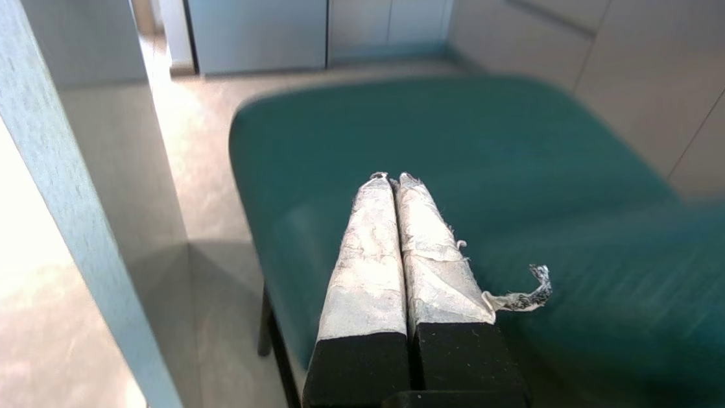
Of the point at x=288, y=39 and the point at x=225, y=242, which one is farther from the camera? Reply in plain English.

The point at x=288, y=39, it's more distant.

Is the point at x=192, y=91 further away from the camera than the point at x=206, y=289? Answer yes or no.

Yes

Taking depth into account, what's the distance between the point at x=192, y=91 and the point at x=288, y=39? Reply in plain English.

0.53m

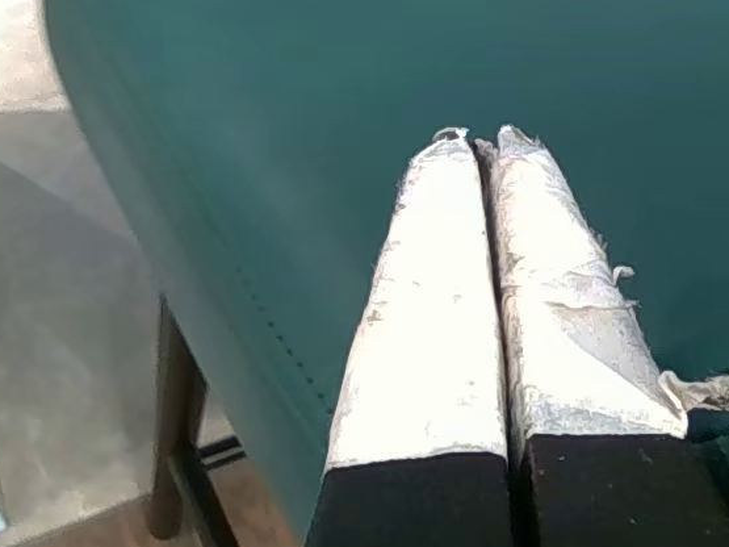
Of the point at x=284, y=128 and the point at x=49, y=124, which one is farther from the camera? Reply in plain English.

The point at x=49, y=124, it's more distant.

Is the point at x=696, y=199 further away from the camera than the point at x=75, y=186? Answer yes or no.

No

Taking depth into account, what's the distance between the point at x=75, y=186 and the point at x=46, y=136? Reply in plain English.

0.11m

